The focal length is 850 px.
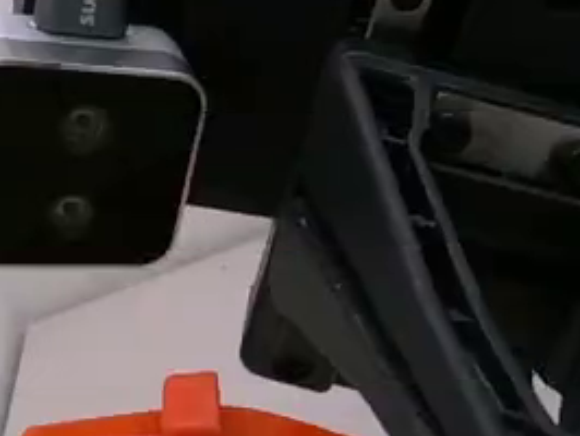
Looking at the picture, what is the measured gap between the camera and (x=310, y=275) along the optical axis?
0.446 feet

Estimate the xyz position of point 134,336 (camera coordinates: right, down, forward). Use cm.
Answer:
(-16.9, 12.8, 91.3)

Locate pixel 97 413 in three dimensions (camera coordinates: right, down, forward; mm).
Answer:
(-188, 189, 818)

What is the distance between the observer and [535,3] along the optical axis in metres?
0.143

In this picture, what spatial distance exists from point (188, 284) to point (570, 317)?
84.9 centimetres

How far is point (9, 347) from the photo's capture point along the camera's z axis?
3.155ft

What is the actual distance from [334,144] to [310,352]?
52mm

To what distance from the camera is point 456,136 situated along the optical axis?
0.137 meters

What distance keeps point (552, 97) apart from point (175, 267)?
0.887 m

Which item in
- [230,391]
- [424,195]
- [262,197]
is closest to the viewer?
[424,195]

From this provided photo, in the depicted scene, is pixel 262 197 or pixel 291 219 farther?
pixel 262 197

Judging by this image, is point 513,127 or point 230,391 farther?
point 230,391

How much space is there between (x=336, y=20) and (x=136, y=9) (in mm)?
38

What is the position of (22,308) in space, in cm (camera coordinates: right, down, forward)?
(-32.4, 10.9, 101.2)

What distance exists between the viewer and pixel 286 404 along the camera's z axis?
73.6 cm

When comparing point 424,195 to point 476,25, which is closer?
point 424,195

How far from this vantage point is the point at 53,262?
156 millimetres

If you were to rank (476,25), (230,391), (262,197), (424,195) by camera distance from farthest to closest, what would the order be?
(230,391) > (262,197) > (476,25) > (424,195)

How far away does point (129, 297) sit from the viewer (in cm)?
99.4

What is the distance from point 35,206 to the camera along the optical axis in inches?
5.85

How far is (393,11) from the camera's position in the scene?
150 millimetres
